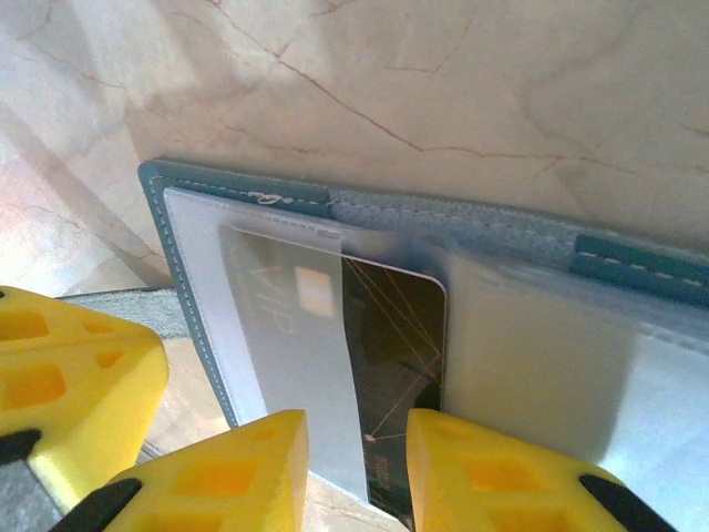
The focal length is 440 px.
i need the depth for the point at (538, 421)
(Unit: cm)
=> 7.4
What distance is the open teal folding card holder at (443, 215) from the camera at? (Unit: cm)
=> 7.3
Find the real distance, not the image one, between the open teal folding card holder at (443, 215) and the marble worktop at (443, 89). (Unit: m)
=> 0.020
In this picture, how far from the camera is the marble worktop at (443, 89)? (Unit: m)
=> 0.064
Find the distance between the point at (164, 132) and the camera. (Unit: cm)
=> 10.2
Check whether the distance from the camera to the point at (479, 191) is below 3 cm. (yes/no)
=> no
